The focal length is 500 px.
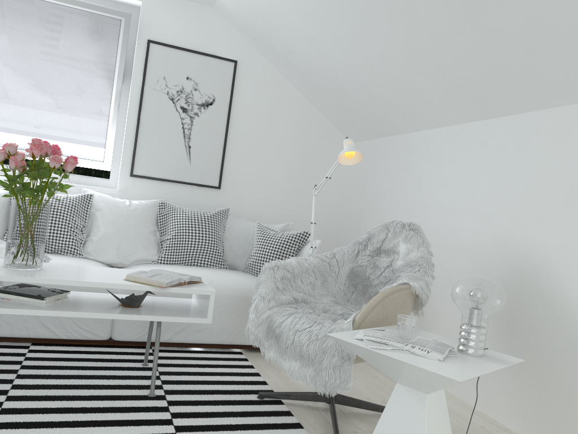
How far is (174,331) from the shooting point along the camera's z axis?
119 inches

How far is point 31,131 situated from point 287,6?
90.7 inches

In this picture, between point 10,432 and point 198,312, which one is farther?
point 198,312

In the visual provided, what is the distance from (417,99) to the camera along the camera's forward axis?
3.24m

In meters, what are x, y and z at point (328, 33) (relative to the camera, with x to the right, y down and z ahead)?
(0.26, -1.20, 3.27)

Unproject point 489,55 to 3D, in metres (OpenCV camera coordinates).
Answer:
(1.00, -0.80, 2.48)

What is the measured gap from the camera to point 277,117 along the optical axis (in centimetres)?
430

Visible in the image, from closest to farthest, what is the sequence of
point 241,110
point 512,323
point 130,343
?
1. point 512,323
2. point 130,343
3. point 241,110

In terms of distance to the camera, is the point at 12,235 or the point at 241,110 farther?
the point at 241,110

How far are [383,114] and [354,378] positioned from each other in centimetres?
189

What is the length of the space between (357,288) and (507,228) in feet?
2.85

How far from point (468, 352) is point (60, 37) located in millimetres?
3545

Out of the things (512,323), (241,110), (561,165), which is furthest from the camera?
(241,110)

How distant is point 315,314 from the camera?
2274 mm

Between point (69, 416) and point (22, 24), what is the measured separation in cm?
291

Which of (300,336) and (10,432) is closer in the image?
(10,432)

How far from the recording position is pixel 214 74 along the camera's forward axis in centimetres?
408

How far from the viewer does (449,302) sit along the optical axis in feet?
10.0

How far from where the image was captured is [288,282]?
251 centimetres

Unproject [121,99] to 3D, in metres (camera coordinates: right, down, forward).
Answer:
(-1.33, -0.94, 3.98)

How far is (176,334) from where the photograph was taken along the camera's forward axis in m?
3.03

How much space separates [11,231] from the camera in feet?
7.37

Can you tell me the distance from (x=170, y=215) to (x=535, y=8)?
2566 mm
